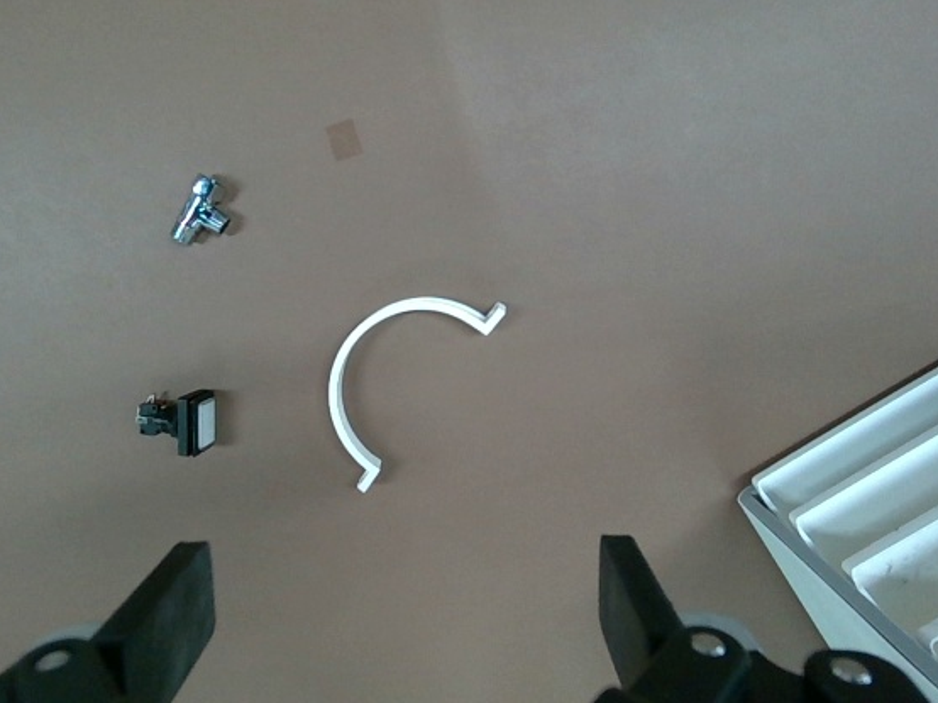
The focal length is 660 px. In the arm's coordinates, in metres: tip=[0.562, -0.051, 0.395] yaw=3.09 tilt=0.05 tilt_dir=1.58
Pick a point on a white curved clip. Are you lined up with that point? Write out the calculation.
White curved clip: at (485, 322)
Spot straight below the gripper: (437, 313)
Error right in the image ≈ 0.040 m
Error up in the image ≈ -0.005 m
Image right, in the arm's axes = (cos(yaw), sin(yaw)) = (cos(3.09), sin(3.09)) = (-0.999, 0.052)
Image up, in the arm's axes = (-sin(yaw), cos(yaw)) = (-0.052, -0.999)
Move = error right × image right + error up × image up = 0.040 × (-0.999, 0.052) + (-0.005) × (-0.052, -0.999) = (-0.040, 0.007) m
Target = tip + move = (0.562, -0.051) + (-0.040, 0.007) = (0.522, -0.044) m
Length of the move = √((-0.040)² + 0.007²) = 0.041 m
Lined up (within 0.02 m)? 0.041 ≥ 0.02, so no
